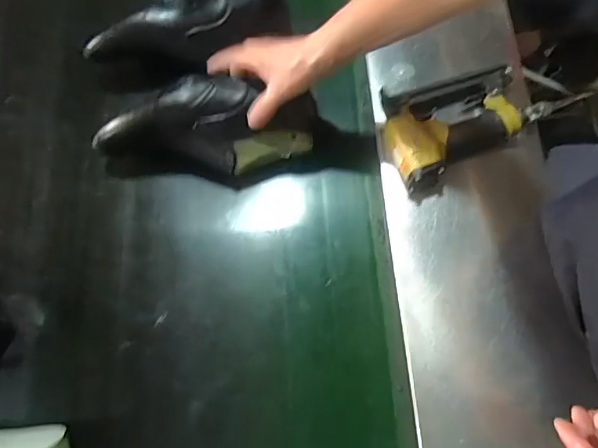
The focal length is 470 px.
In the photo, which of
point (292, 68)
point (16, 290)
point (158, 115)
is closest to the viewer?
point (292, 68)

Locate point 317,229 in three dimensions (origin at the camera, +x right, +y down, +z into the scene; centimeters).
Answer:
(2.6, 0.8, 64.0)

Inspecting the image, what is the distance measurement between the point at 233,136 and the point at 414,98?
24.7cm

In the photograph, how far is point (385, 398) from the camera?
1.838 feet

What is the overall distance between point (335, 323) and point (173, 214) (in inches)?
10.21

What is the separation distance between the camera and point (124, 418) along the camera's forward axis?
0.555 m

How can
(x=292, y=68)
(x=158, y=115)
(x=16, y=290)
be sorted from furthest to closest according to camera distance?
(x=16, y=290), (x=158, y=115), (x=292, y=68)

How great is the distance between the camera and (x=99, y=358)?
585 millimetres

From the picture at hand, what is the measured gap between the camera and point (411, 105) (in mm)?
631

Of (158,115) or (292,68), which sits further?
(158,115)

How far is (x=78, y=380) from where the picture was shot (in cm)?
57.8

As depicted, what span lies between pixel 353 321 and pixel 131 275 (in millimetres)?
291

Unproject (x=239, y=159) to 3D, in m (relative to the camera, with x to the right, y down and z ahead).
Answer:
(-0.077, -0.084, 0.616)

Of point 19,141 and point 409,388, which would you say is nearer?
point 409,388

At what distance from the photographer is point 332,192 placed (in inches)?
25.74

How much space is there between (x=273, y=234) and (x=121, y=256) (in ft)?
0.651

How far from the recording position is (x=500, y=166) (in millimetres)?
641

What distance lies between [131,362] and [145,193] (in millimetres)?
220

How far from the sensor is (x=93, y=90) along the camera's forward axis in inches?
26.80

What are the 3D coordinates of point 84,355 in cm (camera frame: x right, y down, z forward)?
(-26.3, 16.2, 59.0)

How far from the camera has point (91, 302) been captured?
615mm

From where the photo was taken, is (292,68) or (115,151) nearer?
(292,68)

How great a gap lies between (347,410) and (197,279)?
0.247 metres
